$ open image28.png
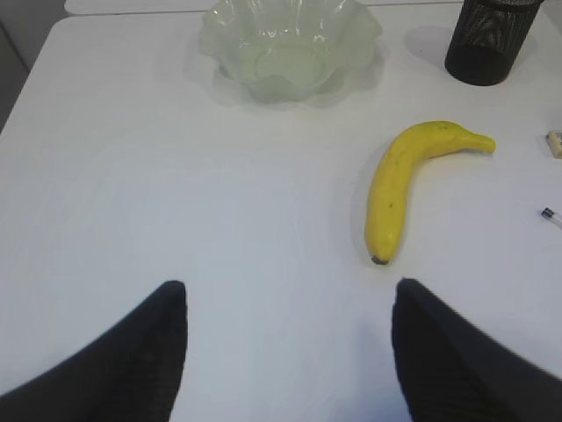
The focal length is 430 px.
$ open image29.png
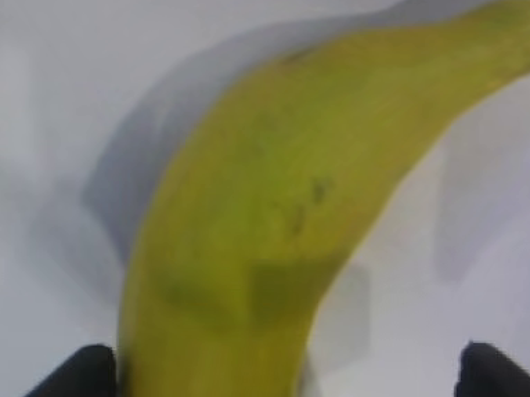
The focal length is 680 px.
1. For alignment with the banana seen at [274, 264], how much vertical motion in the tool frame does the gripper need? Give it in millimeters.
Just 26 mm up.
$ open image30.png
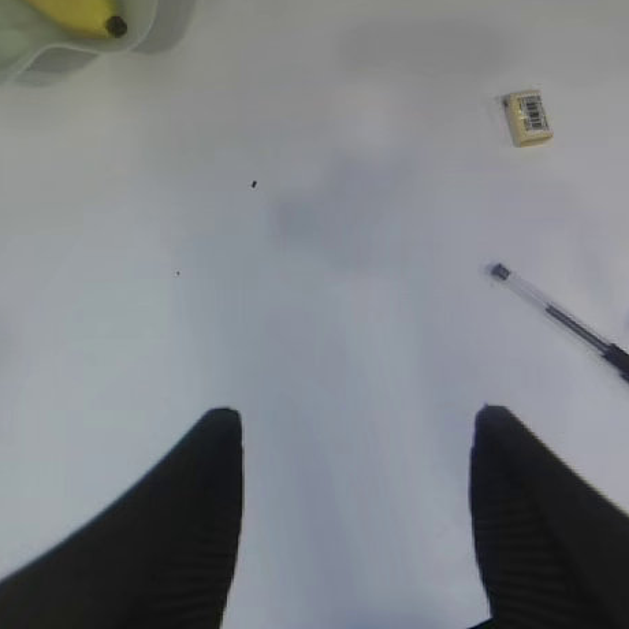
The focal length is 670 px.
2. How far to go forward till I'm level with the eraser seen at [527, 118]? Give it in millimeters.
325 mm.
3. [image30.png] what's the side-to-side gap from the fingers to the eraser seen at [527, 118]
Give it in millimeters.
107 mm right.
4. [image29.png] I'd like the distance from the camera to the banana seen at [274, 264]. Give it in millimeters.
About 109 mm from the camera.
